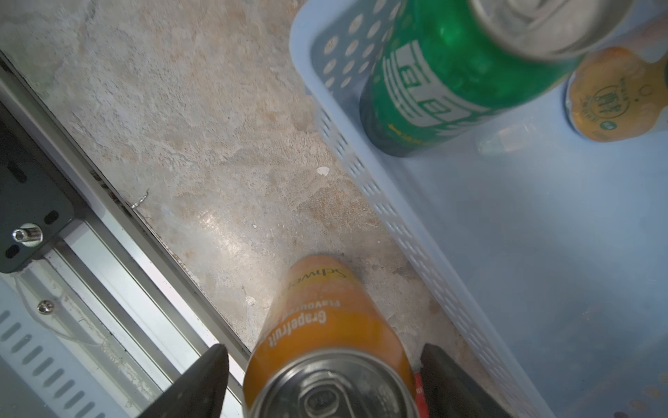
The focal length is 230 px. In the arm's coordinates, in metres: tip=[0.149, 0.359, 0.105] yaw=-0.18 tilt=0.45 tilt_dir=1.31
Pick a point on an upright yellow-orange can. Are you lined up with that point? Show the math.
Upright yellow-orange can: pixel (325, 318)
Going straight down, the gripper lands at: (325, 354)
Error right in the picture ≈ -0.001 m
Error up in the picture ≈ 0.017 m
Picture right, in the arm's axes = (cos(yaw), sin(yaw)) = (cos(-0.18), sin(-0.18)) = (0.984, -0.179)
Picture up, in the arm's axes = (-sin(yaw), cos(yaw)) = (0.179, 0.984)
Move = error right × picture right + error up × picture up = -0.001 × (0.984, -0.179) + 0.017 × (0.179, 0.984) = (0.002, 0.017) m
New position = tip + move = (0.149, 0.359) + (0.002, 0.017) = (0.151, 0.376) m
Distance to move = √(0.002² + 0.017²) = 0.017 m
Lined up (within 0.02 m)? 0.017 < 0.02, so yes
